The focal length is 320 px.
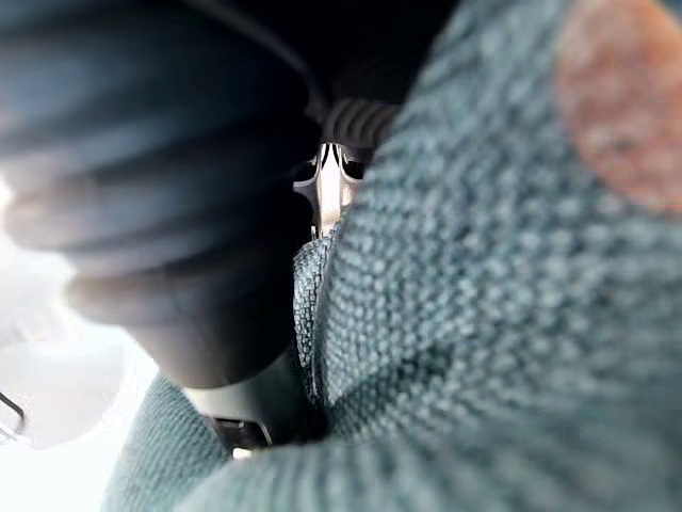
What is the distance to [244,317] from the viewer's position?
0.206 ft

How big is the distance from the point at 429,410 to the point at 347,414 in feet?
0.073

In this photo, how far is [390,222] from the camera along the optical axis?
0.211 ft

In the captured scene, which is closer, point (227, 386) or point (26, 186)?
point (26, 186)

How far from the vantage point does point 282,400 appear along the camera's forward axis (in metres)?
0.077

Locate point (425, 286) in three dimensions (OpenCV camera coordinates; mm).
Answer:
(18, 3, 62)

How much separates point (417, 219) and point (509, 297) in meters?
0.021

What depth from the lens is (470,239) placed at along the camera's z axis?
56 millimetres

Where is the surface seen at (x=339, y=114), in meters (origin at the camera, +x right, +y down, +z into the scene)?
(0.001, -0.036, 0.075)

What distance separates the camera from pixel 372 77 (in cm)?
6.2

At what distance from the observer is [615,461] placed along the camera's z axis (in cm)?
3.9

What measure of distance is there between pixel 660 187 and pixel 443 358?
0.040 meters

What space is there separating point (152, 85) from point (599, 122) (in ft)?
0.193

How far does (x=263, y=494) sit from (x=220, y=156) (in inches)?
2.35

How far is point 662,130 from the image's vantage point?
42 mm

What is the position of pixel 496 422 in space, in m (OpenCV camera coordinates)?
(0.025, 0.024, 0.051)

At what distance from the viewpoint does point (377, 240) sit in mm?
67

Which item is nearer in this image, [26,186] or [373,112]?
[26,186]

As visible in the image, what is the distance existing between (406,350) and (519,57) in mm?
52

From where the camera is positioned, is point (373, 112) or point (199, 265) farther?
point (373, 112)

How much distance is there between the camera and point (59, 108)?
39mm
